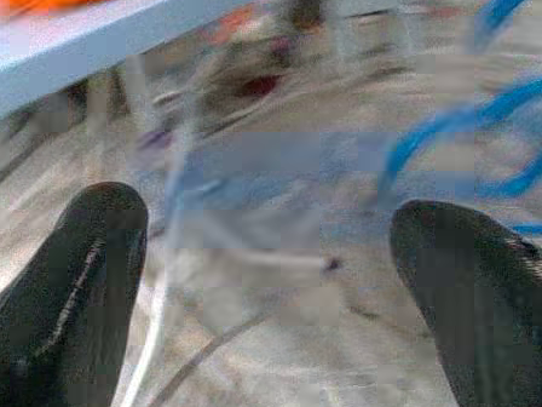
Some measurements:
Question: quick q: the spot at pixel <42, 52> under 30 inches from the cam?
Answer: Yes

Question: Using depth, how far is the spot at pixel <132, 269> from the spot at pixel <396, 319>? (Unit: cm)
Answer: 96.5 centimetres

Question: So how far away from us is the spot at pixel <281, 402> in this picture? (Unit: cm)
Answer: 89.4 centimetres

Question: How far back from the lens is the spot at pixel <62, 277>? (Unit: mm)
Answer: 66 millimetres

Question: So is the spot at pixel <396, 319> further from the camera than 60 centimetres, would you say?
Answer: Yes

